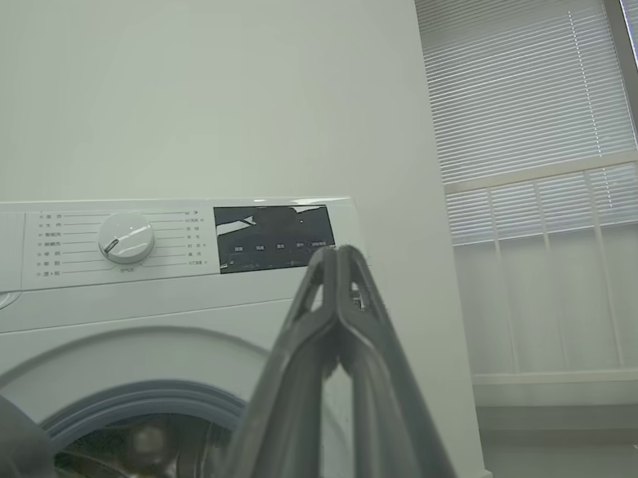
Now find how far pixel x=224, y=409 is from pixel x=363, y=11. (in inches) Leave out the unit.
48.9
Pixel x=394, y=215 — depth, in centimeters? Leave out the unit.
123.3
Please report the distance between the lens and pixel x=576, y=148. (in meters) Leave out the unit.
1.588
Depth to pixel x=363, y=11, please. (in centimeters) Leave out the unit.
125.8
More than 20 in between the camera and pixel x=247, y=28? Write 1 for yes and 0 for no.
1
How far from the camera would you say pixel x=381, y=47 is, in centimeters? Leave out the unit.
126.9
